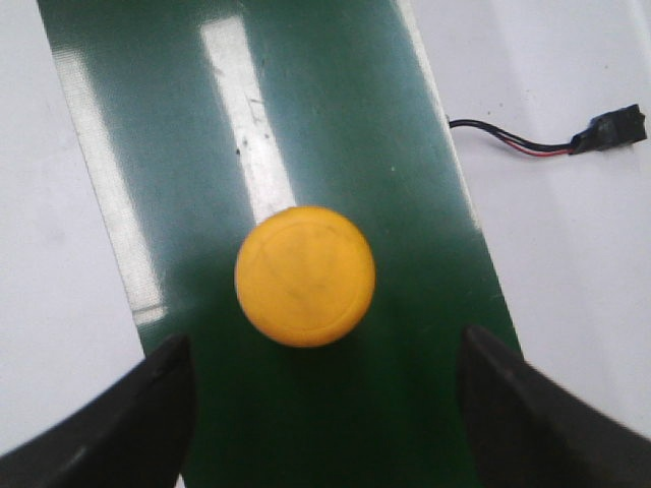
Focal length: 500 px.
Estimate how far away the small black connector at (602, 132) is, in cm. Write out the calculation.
True size ~ 4.0 cm
Endpoints: (571, 142), (643, 120)
Size in the image = sqrt((643 - 571)**2 + (142 - 120)**2) = 75 px
Distance from the camera = focal length * true size / size in the image = 500 * 4.0 / 75 = 26.7 cm
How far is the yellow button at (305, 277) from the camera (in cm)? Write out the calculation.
True size ~ 3.8 cm
Endpoints: (305, 206), (305, 346)
Size in the image = 346 - 206 = 140 px
Distance from the camera = focal length * true size / size in the image = 500 * 3.8 / 140 = 13.6 cm
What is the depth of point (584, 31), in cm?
29.0
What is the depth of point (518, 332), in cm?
28.2
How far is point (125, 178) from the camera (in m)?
0.206
